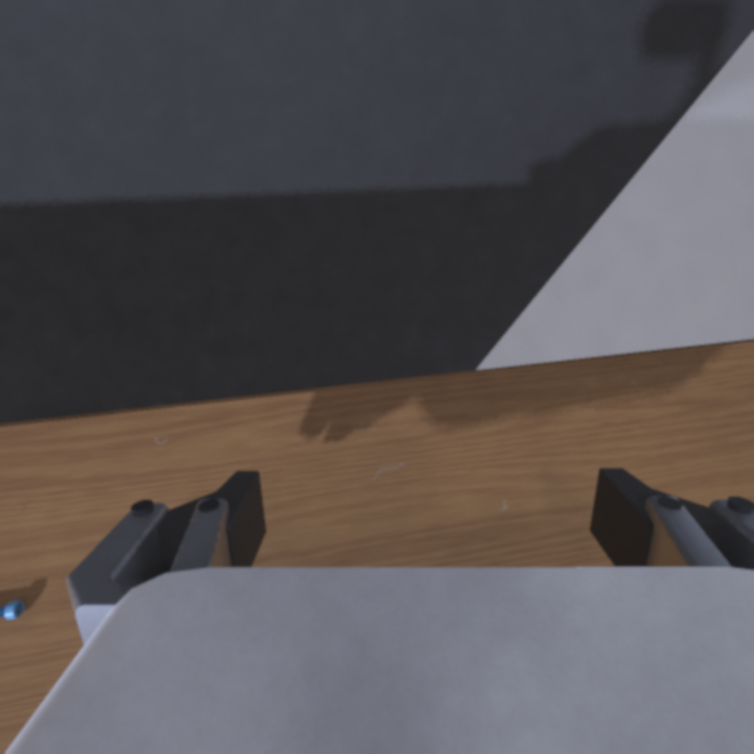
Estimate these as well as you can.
<question>How far across, left or right, is the surface at (59, 475) from the jaws? Round it.</question>
<answer>12 centimeters to the left.</answer>
<question>Tell me if the tool tip is pointed at the surface at (430, 380) with no more than 3 centimeters of miss.</question>
<answer>Yes.</answer>
<question>depth from camera for the surface at (59, 475)
Round it.</question>
<answer>14 centimeters.</answer>
<question>How far forward, along the gripper's axis, is the surface at (430, 380) from the tips of the jaws? Round it.</question>
<answer>6 centimeters.</answer>
